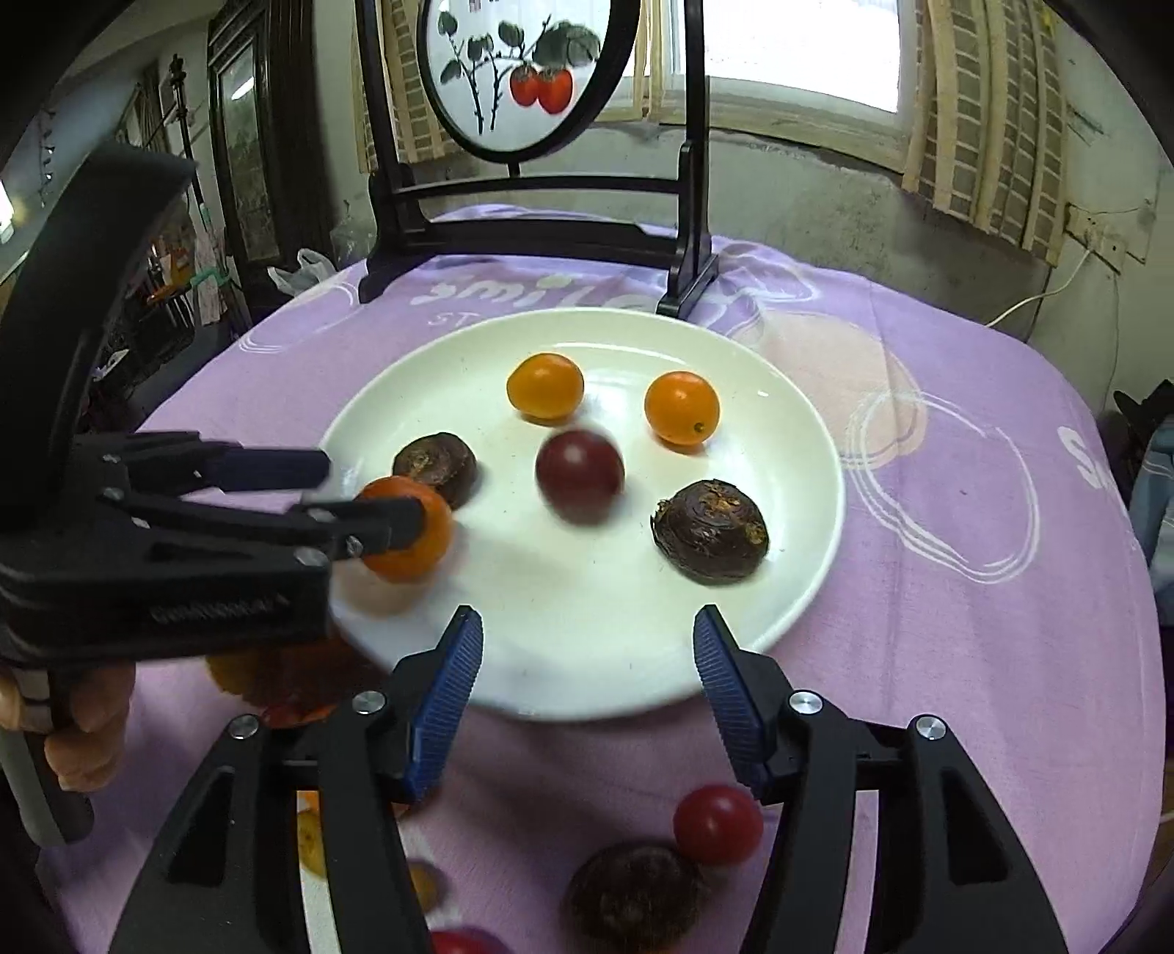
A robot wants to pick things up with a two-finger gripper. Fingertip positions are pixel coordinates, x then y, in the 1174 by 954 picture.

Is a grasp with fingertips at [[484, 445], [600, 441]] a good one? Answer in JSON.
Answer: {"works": false, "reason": "misses"}

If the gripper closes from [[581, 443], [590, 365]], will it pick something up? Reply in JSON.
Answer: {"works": false, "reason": "slips"}

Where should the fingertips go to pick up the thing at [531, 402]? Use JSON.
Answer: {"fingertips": [[484, 437], [609, 373]]}

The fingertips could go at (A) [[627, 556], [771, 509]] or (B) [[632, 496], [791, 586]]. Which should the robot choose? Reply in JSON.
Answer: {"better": "A", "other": "blocked"}

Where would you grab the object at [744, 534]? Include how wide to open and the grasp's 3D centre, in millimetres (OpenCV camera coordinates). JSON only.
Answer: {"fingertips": [[628, 585], [776, 500]], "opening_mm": 78, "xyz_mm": [49, 17, 182]}

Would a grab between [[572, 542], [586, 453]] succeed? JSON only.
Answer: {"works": true}

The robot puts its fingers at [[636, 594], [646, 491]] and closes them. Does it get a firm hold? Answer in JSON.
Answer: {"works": false, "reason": "slips"}

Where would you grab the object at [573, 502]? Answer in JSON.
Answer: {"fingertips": [[525, 454], [646, 539]]}

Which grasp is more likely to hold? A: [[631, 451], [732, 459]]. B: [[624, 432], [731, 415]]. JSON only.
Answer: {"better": "B", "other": "slips"}

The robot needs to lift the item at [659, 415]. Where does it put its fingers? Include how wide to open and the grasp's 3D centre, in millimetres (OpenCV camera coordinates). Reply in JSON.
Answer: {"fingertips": [[632, 422], [727, 426]], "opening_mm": 49, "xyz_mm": [46, -39, 227]}

